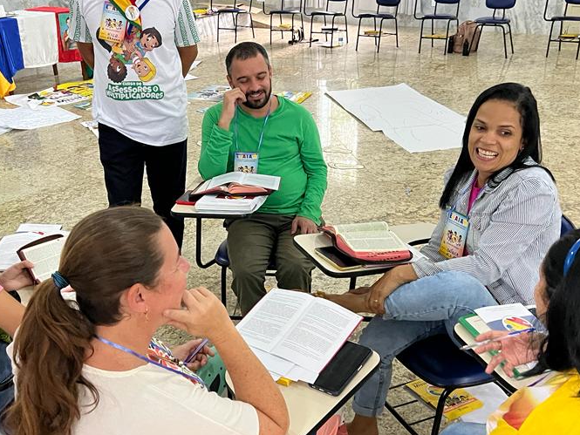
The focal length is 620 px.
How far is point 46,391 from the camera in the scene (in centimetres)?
107

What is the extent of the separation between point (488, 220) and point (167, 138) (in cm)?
162

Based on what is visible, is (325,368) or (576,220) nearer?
(325,368)

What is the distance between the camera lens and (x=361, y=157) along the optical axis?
524 cm

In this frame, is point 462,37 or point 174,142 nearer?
point 174,142

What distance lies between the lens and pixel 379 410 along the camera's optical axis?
2.21 meters

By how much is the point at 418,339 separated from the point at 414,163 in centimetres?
316

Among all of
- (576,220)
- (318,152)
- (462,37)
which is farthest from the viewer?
(462,37)

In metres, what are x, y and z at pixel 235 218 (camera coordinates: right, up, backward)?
(-0.25, 0.00, -2.82)

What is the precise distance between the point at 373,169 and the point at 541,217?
2.93 meters

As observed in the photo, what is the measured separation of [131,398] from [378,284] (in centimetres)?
117

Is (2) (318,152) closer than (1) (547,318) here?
No

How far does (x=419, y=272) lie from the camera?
2100mm

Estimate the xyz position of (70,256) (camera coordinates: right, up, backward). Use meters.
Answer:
(-0.42, -0.07, -1.16)

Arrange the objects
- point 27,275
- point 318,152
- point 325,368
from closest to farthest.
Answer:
point 325,368
point 27,275
point 318,152

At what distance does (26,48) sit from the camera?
724 centimetres

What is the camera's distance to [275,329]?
1640 millimetres

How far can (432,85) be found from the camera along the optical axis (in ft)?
24.3

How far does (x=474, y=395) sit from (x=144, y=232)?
1822mm

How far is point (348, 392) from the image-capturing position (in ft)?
4.84

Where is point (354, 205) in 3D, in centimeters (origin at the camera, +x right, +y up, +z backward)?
(44, 8, -432)

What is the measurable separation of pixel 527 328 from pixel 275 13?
9.74 meters

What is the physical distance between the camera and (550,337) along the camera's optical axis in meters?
1.24
